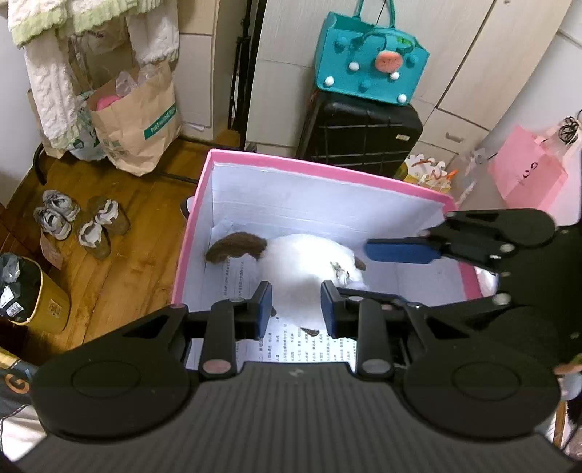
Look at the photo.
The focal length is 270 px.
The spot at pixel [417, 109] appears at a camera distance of 92 cm.
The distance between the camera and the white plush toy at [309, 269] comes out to 19 cm.
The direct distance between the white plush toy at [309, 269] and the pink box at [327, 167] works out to 7 cm.
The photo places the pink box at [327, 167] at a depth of 19 cm.
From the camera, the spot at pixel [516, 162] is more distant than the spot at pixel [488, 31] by 16 cm.
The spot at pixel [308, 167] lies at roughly 19 cm from the camera.
